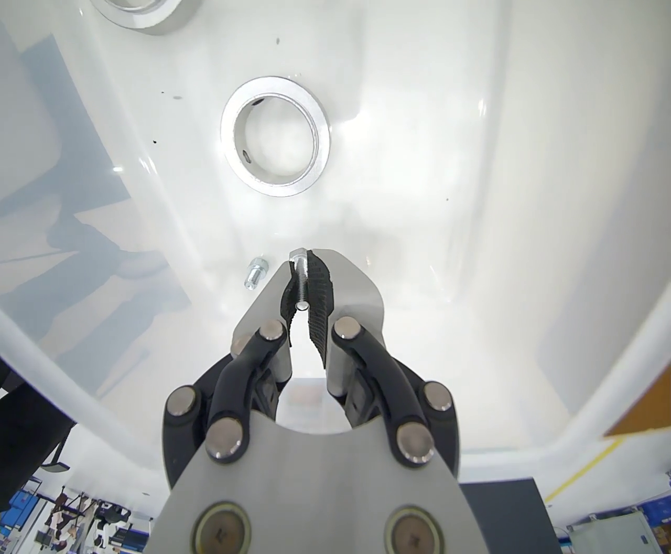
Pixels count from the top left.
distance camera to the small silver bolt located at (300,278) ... 125 mm
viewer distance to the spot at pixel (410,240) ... 148 mm
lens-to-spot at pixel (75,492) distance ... 2955 mm
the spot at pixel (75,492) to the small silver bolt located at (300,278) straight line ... 5272 mm
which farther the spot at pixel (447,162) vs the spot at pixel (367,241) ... the spot at pixel (367,241)
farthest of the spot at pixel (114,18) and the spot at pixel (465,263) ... the spot at pixel (465,263)
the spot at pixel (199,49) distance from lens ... 104 mm
